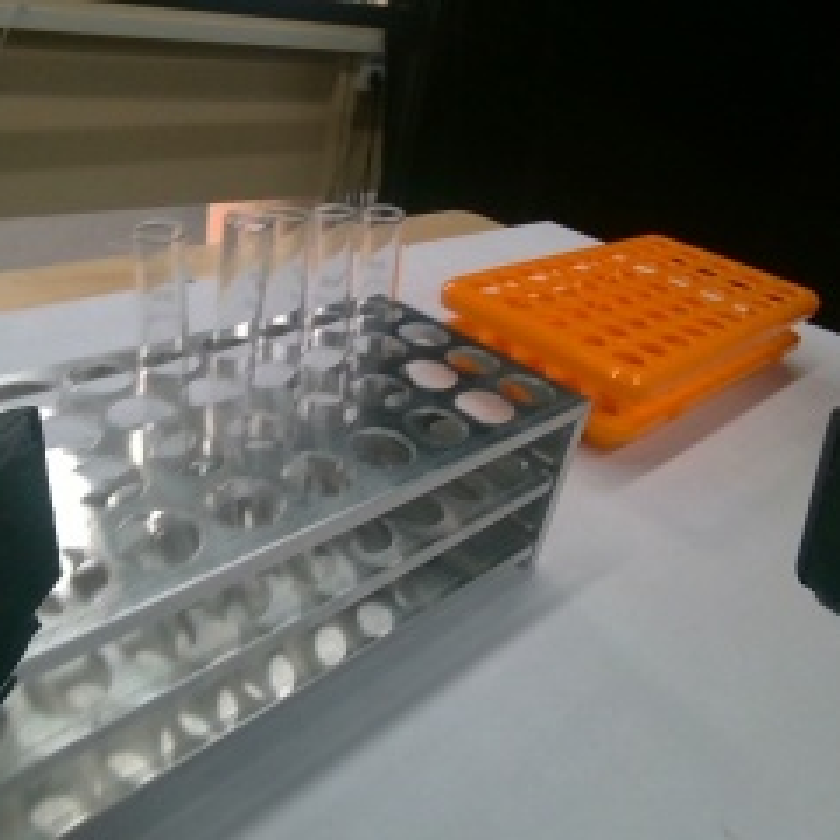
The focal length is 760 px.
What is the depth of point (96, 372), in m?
0.225
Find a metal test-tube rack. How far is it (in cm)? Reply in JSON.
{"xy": [257, 554], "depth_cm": 17.1}
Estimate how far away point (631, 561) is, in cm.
30.4
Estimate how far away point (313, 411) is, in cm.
22.5
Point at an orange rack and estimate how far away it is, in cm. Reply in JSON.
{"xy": [642, 320], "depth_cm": 40.1}
